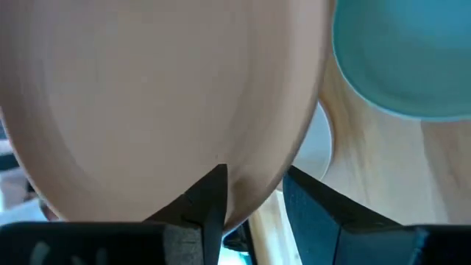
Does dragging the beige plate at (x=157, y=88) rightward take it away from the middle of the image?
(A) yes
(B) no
B
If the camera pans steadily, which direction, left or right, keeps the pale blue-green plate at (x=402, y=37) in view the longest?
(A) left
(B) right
B
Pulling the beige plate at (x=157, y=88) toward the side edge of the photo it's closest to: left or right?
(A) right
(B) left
B
